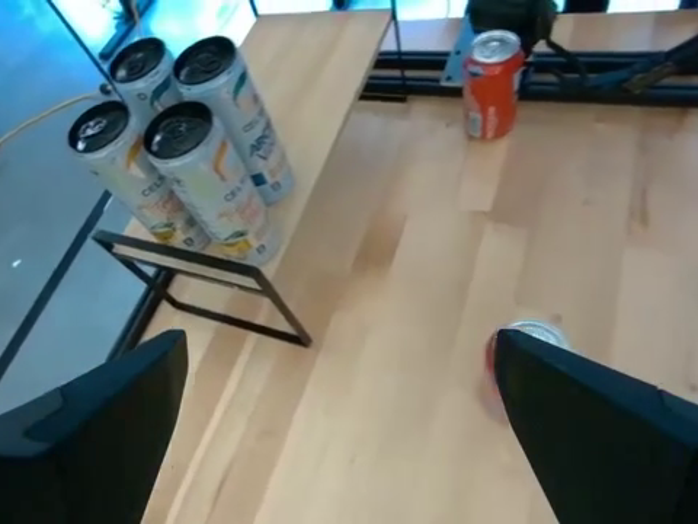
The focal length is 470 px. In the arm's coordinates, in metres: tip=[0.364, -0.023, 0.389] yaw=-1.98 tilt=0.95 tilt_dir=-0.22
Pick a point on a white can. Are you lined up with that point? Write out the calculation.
White can: at (211, 73)
Spot straight below the gripper: (416, 517)
Offset right in the image ≈ -0.099 m
Offset up in the image ≈ 0.273 m
Image right, in the arm's axes = (cos(yaw), sin(yaw)) = (cos(-1.98), sin(-1.98)) = (-0.398, -0.917)
Image up, in the arm's axes = (-sin(yaw), cos(yaw)) = (0.917, -0.398)
Move = offset right × image right + offset up × image up = -0.099 × (-0.398, -0.917) + 0.273 × (0.917, -0.398) = (0.290, -0.018) m
Target = tip + move = (0.364, -0.023) + (0.290, -0.018) = (0.654, -0.041) m
Length of the move = √(0.290² + (-0.018)²) = 0.291 m
Lined up (within 0.02 m)? 0.291 ≥ 0.02, so no
